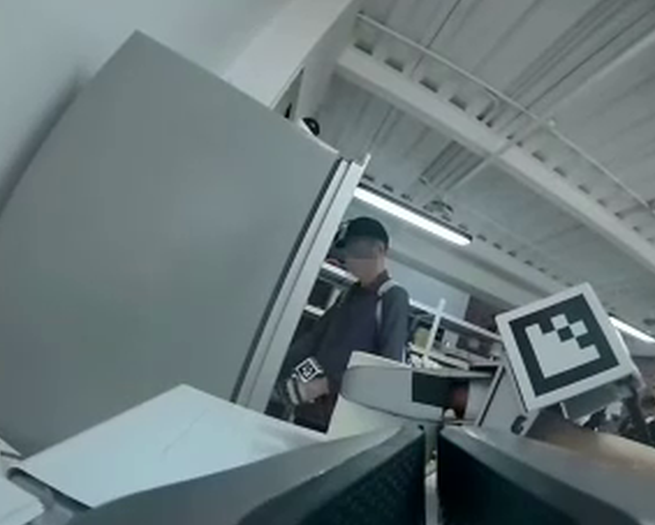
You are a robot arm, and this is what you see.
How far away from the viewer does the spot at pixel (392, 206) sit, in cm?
approx. 286.2 cm
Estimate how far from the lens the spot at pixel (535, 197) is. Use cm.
approx. 246.0 cm
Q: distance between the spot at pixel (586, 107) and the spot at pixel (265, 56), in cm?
approx. 174.0 cm
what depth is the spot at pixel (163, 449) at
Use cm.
approx. 18.5 cm
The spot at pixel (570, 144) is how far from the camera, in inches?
approx. 71.1 in
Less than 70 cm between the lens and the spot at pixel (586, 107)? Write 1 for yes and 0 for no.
0
